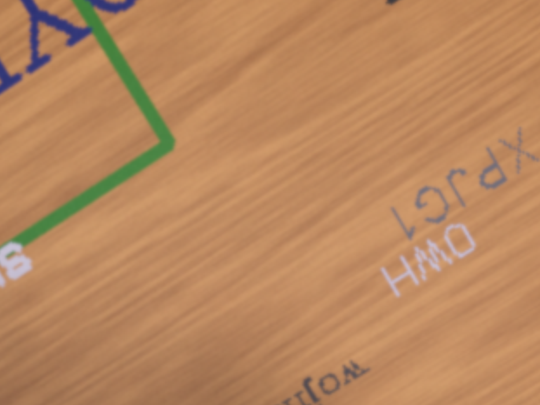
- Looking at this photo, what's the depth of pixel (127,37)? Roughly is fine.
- 16 cm
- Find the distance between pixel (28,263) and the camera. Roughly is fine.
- 15 cm
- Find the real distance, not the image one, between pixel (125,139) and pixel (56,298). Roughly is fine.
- 4 cm
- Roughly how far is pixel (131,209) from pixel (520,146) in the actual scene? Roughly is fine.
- 8 cm
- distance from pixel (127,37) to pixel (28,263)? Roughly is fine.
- 5 cm
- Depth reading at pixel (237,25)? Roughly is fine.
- 16 cm
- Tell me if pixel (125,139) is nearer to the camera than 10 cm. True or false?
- False
